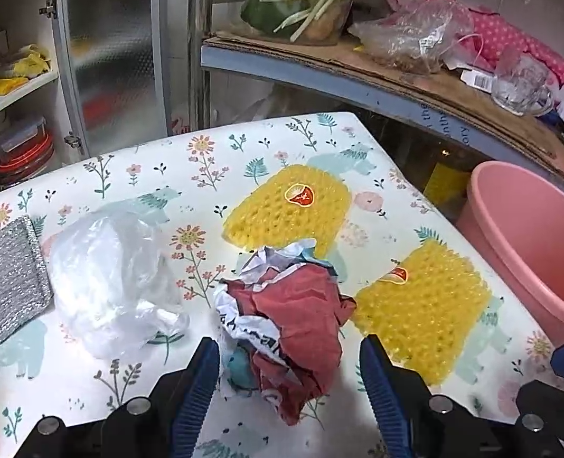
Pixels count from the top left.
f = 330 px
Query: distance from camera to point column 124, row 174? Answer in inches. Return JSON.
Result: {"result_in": 8.7}
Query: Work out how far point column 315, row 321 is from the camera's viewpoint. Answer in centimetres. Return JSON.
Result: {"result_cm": 11.5}
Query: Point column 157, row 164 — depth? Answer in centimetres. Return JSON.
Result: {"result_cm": 23.1}
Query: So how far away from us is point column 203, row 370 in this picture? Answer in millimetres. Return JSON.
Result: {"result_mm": 97}
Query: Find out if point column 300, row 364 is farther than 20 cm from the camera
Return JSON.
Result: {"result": false}
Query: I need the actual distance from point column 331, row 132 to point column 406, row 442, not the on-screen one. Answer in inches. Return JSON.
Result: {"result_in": 10.5}
